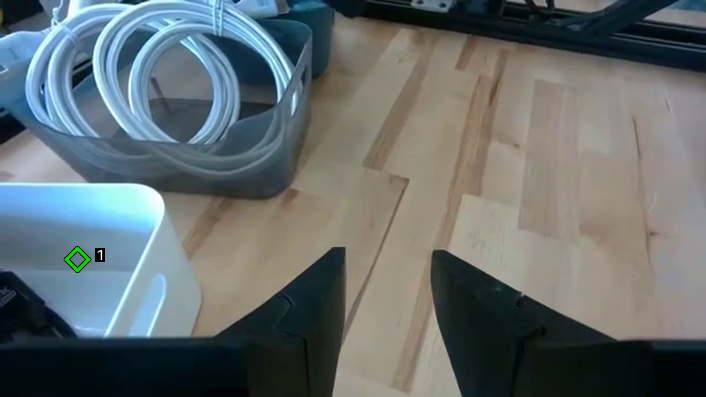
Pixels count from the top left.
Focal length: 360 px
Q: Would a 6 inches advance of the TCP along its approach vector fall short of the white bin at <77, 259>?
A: No.
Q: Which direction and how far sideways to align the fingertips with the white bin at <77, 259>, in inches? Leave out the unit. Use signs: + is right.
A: -7.4
